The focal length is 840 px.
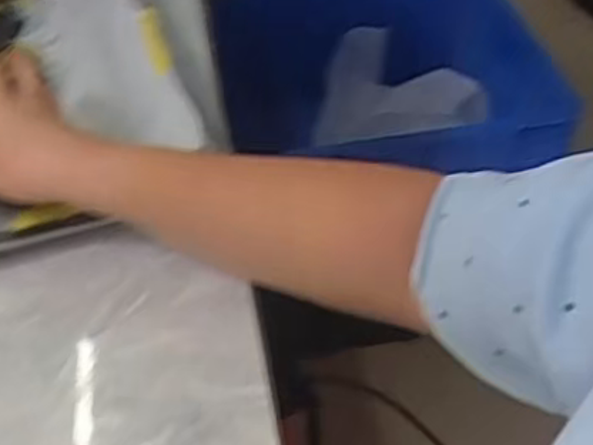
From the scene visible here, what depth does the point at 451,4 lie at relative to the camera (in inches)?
54.10

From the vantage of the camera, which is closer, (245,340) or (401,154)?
(245,340)

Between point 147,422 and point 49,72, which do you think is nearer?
point 147,422

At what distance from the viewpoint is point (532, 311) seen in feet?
1.299

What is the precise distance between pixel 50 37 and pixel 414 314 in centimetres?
41.1

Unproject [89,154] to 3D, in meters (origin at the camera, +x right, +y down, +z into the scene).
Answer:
(-0.122, -0.040, 0.485)

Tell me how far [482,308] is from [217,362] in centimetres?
15.4

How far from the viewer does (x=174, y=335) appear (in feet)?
1.639

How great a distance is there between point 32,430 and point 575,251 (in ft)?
0.957

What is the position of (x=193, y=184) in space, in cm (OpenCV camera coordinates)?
(-6.0, -2.2, 48.3)

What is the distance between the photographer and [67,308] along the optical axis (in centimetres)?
51.1

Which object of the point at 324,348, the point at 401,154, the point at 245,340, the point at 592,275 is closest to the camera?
the point at 592,275

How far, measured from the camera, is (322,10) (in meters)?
1.409

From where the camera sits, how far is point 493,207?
0.421m

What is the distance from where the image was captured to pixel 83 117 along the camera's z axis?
0.639 m

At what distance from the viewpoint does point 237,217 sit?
48.2 cm

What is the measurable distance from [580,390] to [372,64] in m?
1.081

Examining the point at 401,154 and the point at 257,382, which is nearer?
the point at 257,382

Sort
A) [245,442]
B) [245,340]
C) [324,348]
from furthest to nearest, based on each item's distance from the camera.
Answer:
[324,348], [245,340], [245,442]

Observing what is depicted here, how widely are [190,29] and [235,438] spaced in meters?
0.401

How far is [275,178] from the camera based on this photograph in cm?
47.8

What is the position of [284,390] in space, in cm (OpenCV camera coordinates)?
(-1.2, 15.5, 78.3)

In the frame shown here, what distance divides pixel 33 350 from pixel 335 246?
0.189 meters
